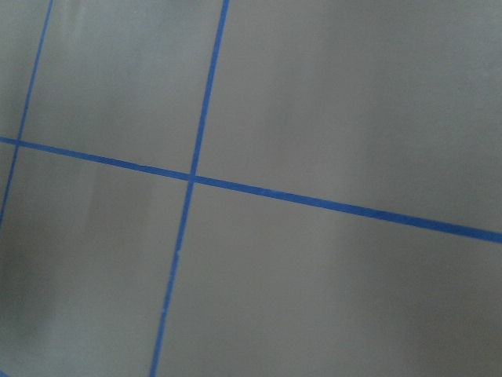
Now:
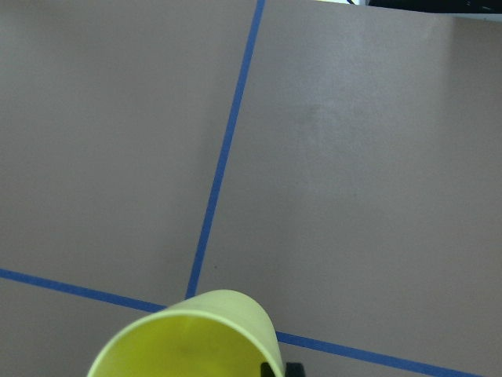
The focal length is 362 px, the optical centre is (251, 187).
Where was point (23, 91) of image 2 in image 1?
[301, 17]
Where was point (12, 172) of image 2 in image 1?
[299, 98]
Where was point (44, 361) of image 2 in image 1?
[353, 282]
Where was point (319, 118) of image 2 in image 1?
out of view
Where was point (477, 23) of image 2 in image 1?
out of view
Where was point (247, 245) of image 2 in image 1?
out of view
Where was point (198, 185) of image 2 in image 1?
out of view
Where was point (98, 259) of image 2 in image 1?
[405, 180]
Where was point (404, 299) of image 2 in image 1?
out of view
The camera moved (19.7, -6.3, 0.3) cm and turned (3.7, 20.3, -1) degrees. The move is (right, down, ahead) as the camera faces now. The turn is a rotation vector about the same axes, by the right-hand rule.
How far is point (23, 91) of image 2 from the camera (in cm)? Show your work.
In image 1: (301, 17)
Lens distortion: small
With the camera's turn undone = (301, 17) rotated by (-3.7, -20.3, 1) degrees = (174, 43)
Disparity in x = 174 − 23 = 151 px
Pixels from centre = 174 − 251 = -77 px
Depth = (focal length × move right − pixels from centre × move ahead) ÷ disparity = (362 × 19.7 − (-77) × 0.3) ÷ 151 = (7131.4 − (-23.1)) ÷ 151 = 7154.5 ÷ 151 = 47.4 cm
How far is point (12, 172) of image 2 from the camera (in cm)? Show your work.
In image 1: (299, 98)
Lens distortion: small
With the camera's turn undone = (299, 98) rotated by (-3.7, -20.3, 1) degrees = (171, 121)
Disparity in x = 171 − 12 = 159 px
Pixels from centre = 171 − 251 = -80 px
Depth = (focal length × move right − pixels from centre × move ahead) ÷ disparity = (362 × 19.7 − (-80) × 0.3) ÷ 159 = (7131.4 − (-24)) ÷ 159 = 7155.4 ÷ 159 = 45.0 cm
